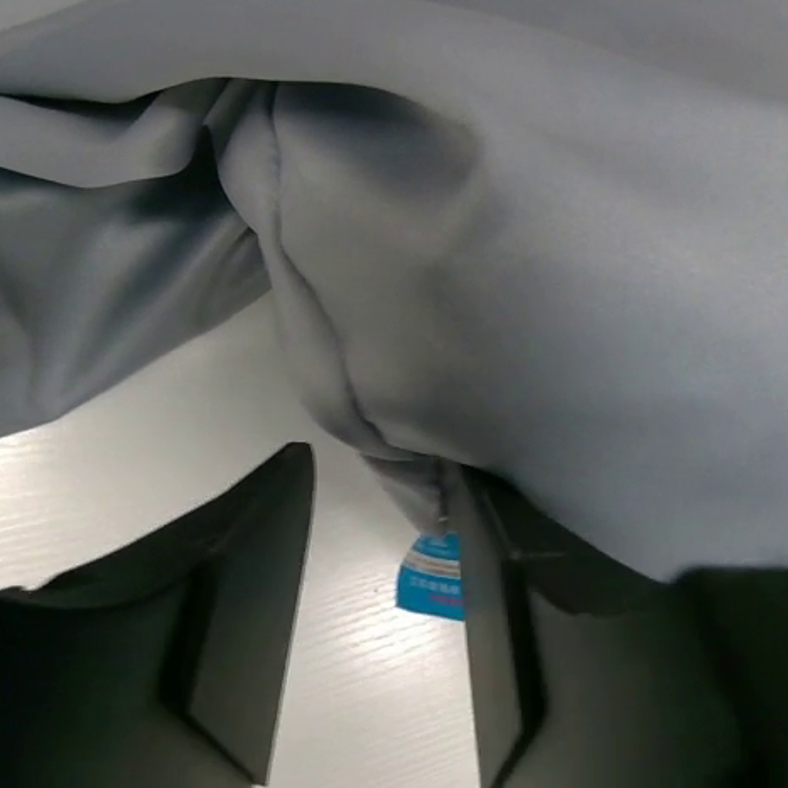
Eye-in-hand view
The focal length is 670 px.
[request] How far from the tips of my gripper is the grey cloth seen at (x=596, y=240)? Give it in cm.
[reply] 7
